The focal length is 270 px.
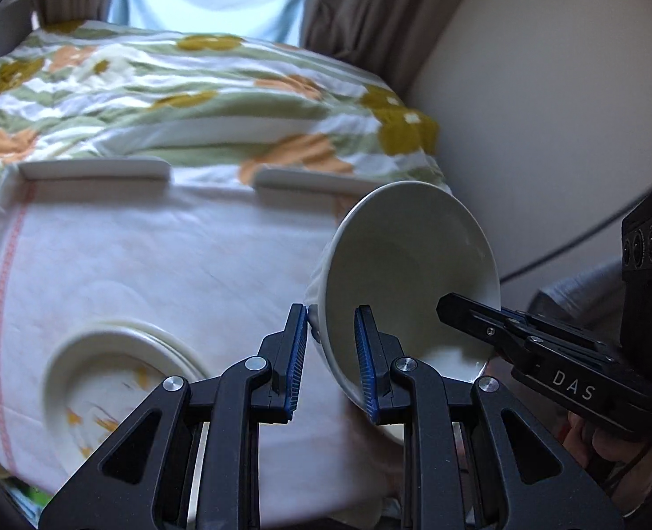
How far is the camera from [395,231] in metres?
0.143

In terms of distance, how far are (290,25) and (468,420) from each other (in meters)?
1.551

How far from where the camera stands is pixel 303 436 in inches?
8.99

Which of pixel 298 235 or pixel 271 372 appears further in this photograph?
pixel 298 235

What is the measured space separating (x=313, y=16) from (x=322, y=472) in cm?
147.8

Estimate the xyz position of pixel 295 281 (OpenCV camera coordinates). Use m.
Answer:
(-0.033, 0.018, 0.299)

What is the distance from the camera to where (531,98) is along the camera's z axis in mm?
564

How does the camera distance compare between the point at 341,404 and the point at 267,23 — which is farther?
the point at 267,23

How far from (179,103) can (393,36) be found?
1043mm

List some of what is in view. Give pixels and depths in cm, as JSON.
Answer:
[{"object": "cloth-covered table", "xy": [162, 255], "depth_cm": 25.2}, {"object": "tilted bowl", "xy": [402, 273], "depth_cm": 15.3}]

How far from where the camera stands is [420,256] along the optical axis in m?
0.152

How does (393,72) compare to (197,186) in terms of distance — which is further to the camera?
(393,72)

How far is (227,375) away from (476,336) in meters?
0.115

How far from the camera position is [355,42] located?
3.057 feet

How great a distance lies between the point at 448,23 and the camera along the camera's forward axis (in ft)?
2.590

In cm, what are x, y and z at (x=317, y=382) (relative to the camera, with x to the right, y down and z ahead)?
(-0.9, 11.8, 25.8)

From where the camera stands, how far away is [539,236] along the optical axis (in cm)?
61.9

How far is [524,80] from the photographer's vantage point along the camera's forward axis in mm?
566
